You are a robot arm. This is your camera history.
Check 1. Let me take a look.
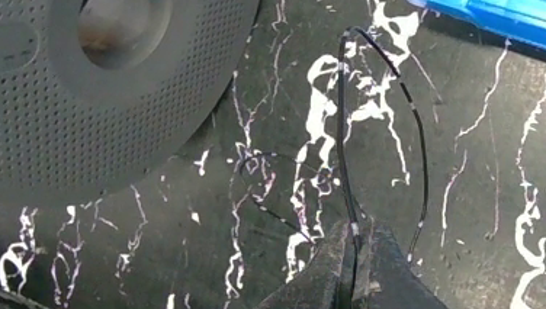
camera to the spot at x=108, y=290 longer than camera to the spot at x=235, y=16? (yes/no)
Yes.
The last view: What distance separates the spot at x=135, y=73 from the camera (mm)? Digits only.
324
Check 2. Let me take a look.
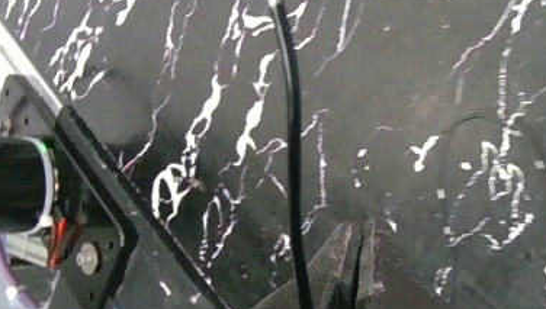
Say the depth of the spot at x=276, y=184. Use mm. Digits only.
303
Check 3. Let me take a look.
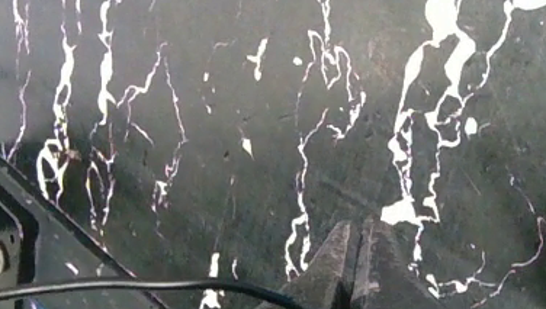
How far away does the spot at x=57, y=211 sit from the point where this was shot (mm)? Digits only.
378
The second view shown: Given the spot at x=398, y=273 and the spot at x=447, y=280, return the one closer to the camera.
spot at x=398, y=273
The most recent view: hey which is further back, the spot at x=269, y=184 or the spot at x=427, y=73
spot at x=269, y=184
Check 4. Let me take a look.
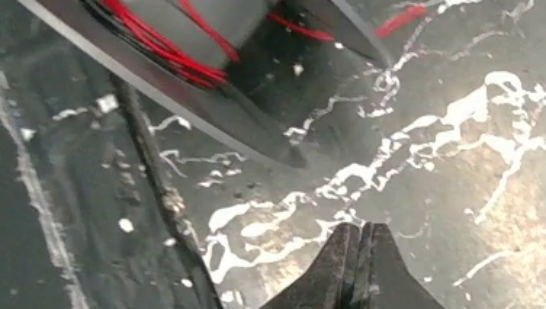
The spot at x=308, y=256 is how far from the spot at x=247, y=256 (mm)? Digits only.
36
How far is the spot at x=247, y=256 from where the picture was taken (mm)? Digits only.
384
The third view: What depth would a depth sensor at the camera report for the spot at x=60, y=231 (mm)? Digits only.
378
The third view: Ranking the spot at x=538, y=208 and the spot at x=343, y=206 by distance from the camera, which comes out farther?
spot at x=343, y=206
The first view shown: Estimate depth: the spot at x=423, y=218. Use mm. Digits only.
341
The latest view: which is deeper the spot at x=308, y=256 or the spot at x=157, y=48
spot at x=308, y=256
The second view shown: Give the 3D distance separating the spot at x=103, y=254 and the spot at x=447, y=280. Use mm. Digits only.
243
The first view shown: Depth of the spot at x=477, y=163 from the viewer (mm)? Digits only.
328
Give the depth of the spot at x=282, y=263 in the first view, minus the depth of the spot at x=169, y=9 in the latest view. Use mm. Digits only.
122
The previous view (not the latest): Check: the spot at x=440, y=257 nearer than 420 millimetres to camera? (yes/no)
Yes.
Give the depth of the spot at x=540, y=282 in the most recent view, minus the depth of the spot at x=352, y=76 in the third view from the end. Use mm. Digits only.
76
